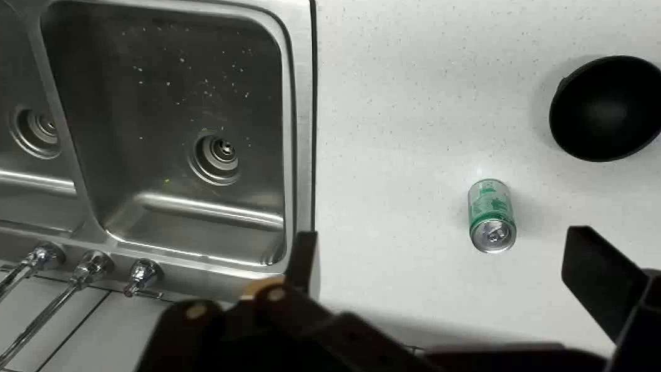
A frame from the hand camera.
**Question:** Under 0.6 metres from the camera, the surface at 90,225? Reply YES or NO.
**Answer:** NO

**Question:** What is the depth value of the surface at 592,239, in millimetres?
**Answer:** 141 millimetres from the camera.

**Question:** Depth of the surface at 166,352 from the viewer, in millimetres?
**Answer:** Close to 93 millimetres.

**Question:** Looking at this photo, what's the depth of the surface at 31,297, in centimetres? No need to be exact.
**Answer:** Around 93 centimetres.

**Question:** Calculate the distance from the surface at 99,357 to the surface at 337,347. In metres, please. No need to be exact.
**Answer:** ~0.87 metres

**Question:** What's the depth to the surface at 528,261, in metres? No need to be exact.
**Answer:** 0.68 metres from the camera.

